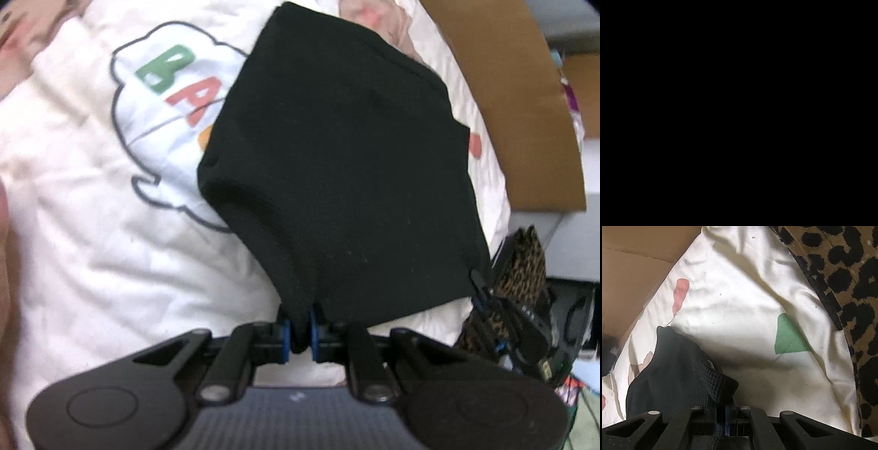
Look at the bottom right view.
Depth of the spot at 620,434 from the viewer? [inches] 2.5 in
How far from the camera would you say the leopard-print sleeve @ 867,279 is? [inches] 3.9 in
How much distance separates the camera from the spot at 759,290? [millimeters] 192 mm
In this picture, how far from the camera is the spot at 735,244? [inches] 9.3 in
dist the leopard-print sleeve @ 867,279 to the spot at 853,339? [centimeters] 4.1 cm
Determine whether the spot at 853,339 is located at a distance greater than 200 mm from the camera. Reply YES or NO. NO
